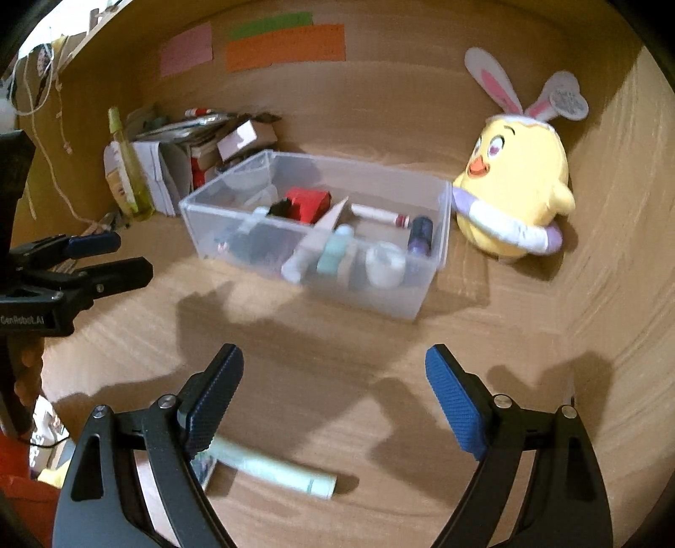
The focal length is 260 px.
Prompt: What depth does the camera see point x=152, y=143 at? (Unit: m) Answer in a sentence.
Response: From the viewpoint of this photo, point x=152, y=143 is 0.277 meters away.

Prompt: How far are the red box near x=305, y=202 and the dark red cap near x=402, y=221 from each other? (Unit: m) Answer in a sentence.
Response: The segment joining the red box near x=305, y=202 and the dark red cap near x=402, y=221 has a length of 0.123 meters.

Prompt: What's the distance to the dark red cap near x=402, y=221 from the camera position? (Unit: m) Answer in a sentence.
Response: Along the camera's viewing axis, the dark red cap near x=402, y=221 is 0.310 meters out.

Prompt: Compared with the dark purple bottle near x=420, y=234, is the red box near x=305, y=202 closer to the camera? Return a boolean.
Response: False

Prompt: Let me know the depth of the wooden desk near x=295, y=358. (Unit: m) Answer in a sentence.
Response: Relative to the camera, the wooden desk near x=295, y=358 sits at a depth of 0.200 meters.

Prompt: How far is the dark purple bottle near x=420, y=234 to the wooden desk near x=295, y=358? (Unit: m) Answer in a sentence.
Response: From the dark purple bottle near x=420, y=234 to the wooden desk near x=295, y=358 it is 0.183 meters.

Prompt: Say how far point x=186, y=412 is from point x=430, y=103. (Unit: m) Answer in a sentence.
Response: The 3D distance between point x=186, y=412 and point x=430, y=103 comes to 0.412 meters.

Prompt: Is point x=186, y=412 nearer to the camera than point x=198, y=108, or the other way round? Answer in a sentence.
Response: Between point x=186, y=412 and point x=198, y=108, the nearer to the camera turns out to be point x=186, y=412.

